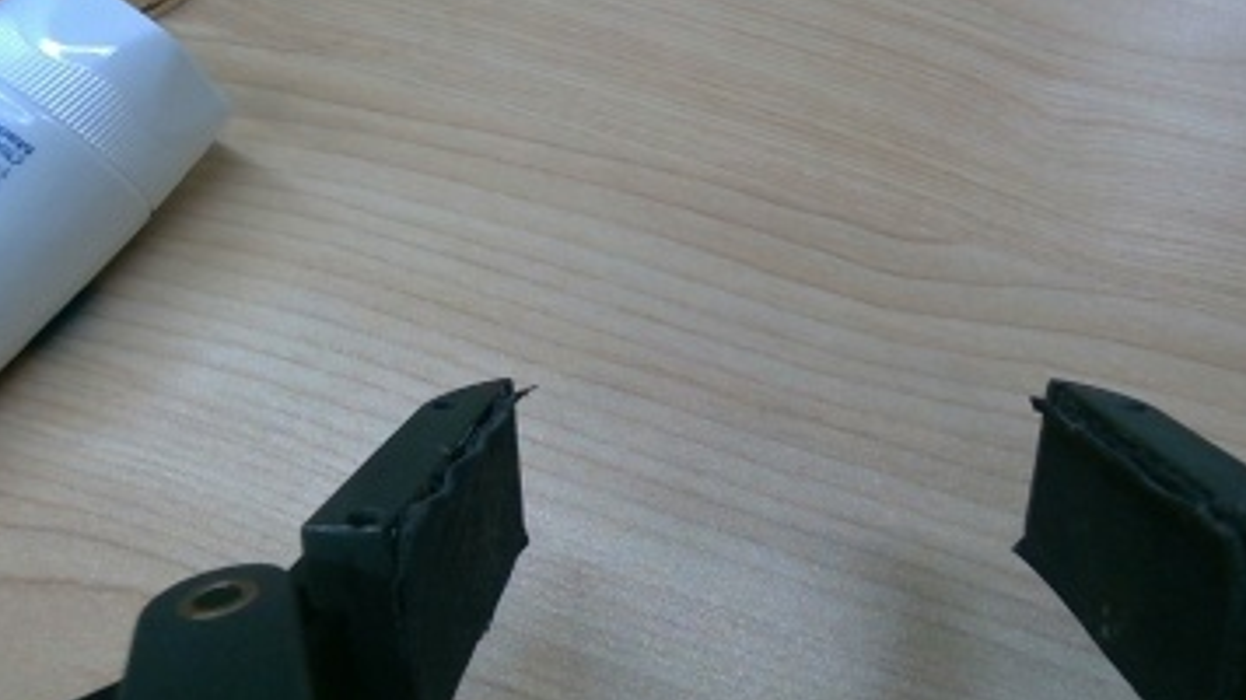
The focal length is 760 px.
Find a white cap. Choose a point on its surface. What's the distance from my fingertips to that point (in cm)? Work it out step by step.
Where the fingertips would meet: pixel (769, 421), depth ≈ 11.2 cm
White cap: pixel (64, 40), depth ≈ 12.9 cm
Ahead = object depth − fingertip depth = 12.9 − 11.2 = 1.7 cm
Right of the fingertips ≈ -11.9 cm
Down from the fingertips ≈ -6.4 cm
Total distance = √(ahead² + right² + down²) = √(1.7² + (-11.9)² + (-6.4)²) = 13.6 cm
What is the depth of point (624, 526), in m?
0.126
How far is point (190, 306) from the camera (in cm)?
14.6
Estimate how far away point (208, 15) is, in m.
0.190
